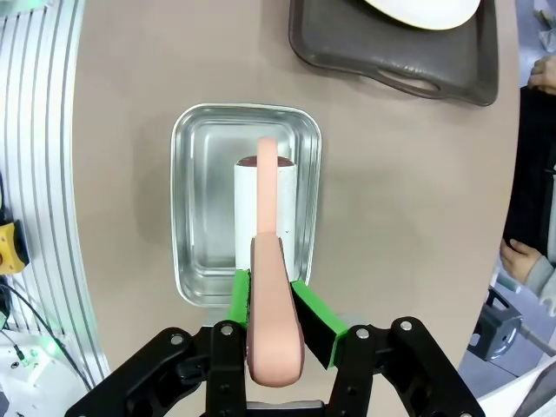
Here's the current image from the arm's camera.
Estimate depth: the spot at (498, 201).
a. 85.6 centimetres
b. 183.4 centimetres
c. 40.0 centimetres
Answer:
c.
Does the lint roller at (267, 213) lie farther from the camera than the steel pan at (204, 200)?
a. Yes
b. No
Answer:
b.
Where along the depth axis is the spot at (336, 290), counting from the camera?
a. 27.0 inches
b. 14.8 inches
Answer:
b.
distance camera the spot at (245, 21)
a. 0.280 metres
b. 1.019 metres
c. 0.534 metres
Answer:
a.
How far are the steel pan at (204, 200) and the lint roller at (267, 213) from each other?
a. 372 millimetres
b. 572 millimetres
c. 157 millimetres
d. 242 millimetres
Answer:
c.
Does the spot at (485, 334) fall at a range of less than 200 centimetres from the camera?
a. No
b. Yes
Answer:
b.
